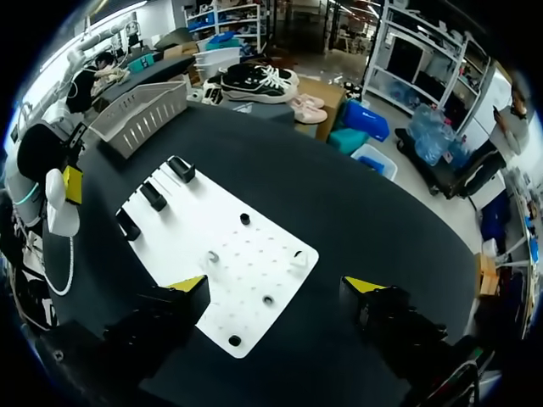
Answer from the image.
The extra depth of pixel (x=327, y=105) over pixel (x=260, y=185) is 55.8 cm.
Relative to the camera, pixel (x=392, y=153) sits at a depth of 145.4 cm.
From the camera's viewpoint, the closer of pixel (x=165, y=131) and pixel (x=158, y=254) is pixel (x=158, y=254).
Pixel (x=235, y=303) is at a depth of 17.5 cm.
Measured from the camera, pixel (x=332, y=311) is 17.9 cm away.
Going straight from pixel (x=327, y=105) to pixel (x=235, y=303) covers 99.3 cm.
